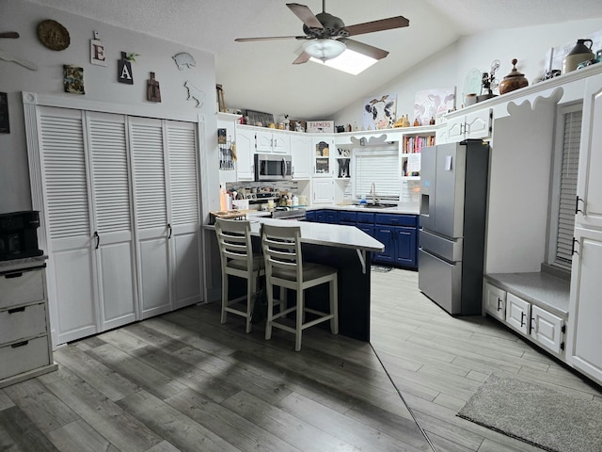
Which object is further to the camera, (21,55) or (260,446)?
(21,55)

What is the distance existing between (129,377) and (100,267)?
1126 millimetres

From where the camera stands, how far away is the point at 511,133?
3602 mm

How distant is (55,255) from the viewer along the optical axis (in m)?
3.14

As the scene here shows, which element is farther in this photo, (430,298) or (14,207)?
(430,298)

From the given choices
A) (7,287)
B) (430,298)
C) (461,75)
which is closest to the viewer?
(7,287)

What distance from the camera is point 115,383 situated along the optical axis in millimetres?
2650

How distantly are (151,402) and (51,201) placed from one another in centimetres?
180

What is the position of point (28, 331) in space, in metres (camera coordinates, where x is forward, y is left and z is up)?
(2.72, 1.92, -0.75)

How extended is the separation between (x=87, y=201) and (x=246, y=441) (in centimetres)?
240

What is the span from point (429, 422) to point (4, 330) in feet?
9.26

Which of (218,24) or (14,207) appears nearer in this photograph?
(14,207)

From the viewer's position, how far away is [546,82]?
114 inches

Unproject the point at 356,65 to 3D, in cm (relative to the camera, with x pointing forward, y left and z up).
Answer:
(537, -78, 223)

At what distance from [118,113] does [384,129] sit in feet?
13.1

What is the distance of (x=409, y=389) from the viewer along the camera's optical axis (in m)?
2.54

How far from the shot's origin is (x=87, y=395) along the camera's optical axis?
8.23 feet

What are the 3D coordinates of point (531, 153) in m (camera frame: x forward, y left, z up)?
(3.62, -2.17, 0.68)

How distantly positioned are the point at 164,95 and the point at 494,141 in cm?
317

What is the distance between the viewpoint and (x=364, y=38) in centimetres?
468

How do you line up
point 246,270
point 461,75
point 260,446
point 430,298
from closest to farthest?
point 260,446 → point 246,270 → point 430,298 → point 461,75

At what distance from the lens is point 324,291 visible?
3.53 meters

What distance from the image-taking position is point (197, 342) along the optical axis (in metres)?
3.29
